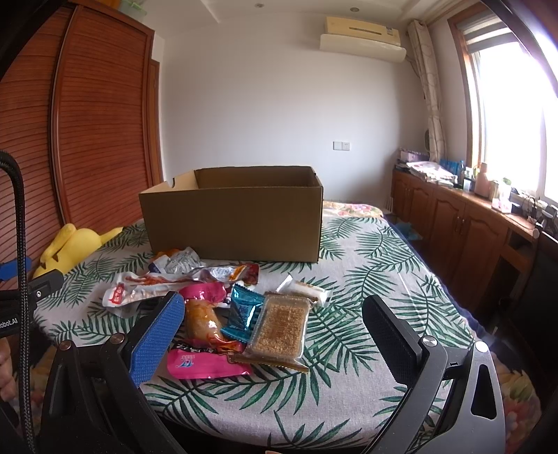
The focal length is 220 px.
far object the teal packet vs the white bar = The white bar
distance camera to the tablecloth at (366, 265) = 13 inches
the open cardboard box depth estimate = 13 inches
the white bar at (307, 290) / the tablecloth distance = 5 inches
